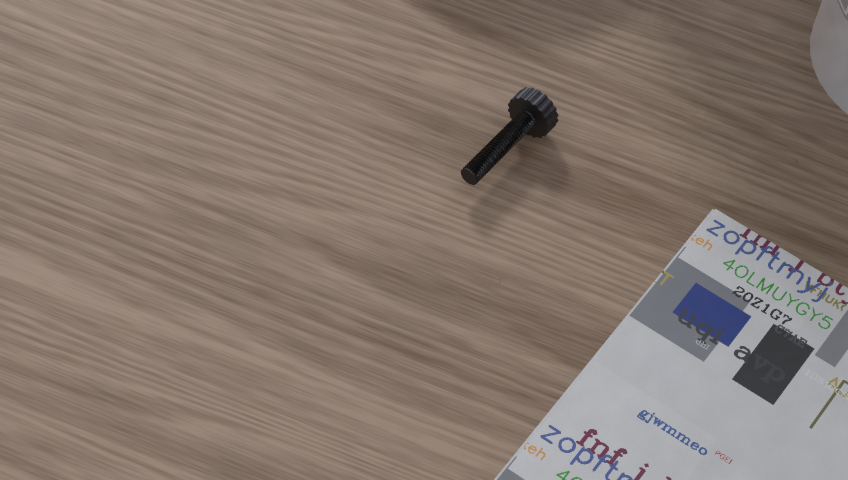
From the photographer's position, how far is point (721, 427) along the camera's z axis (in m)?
0.758

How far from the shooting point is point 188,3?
868 millimetres

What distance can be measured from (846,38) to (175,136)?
10.28 inches

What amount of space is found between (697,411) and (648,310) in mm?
44

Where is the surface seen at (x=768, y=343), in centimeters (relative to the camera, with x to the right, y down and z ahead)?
(12.3, 3.7, 78.0)

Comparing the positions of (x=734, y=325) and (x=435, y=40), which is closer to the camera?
(x=734, y=325)

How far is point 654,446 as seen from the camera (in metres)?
0.751

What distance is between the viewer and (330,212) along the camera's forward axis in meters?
0.815

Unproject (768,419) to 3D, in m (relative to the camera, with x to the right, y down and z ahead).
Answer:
(0.120, 0.063, 0.761)

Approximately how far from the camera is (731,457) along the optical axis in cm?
75.1

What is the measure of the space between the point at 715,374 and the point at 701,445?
0.099ft

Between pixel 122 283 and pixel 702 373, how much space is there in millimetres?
210

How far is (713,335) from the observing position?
780 millimetres

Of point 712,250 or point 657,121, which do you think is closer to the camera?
point 712,250

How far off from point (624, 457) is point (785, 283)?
9.9 cm

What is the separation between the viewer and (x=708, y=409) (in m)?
0.761

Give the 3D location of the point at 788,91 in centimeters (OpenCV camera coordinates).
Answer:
(14.5, -5.9, 87.0)

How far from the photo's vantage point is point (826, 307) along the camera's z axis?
791mm

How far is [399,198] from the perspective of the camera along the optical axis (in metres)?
0.822

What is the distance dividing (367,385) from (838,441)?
0.543 ft
